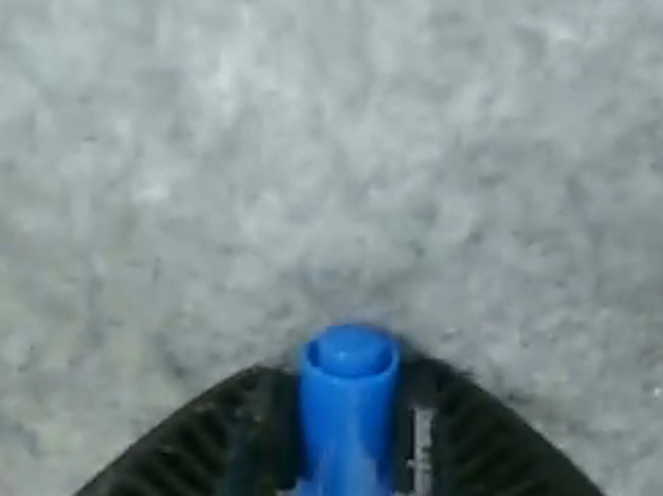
Input: Guess how far point (514, 468) is from the lens. Roughly is fine.
Output: Roughly 10 cm.
Input: Range to point (579, 478)? Roughly is fine.
Output: I'd say 10 cm.
Input: How much distance separates the camera from the blue pen at (345, 464)? Roughly is fine.
Output: Roughly 11 cm from the viewpoint.
Input: need distance point (452, 246) to the blue pen at (345, 464)
Roughly is fine.
Output: Looks like 3 cm.
